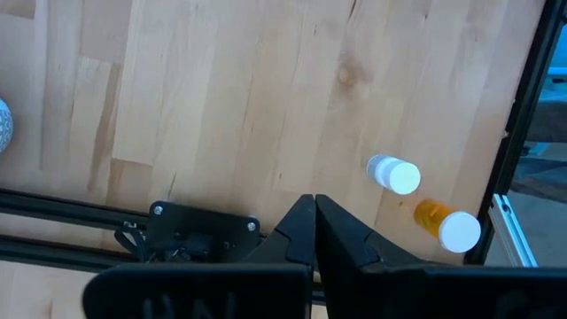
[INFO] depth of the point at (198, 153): 34.0 centimetres
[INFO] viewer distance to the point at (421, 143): 36.4 centimetres
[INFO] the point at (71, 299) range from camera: 34.7 centimetres
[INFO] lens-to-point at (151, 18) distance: 31.2 centimetres
